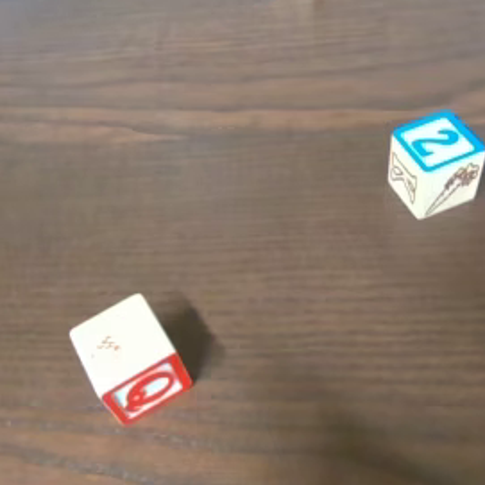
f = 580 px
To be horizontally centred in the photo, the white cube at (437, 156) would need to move left.
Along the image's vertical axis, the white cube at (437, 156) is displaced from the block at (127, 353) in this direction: up.
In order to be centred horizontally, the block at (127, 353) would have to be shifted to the right.
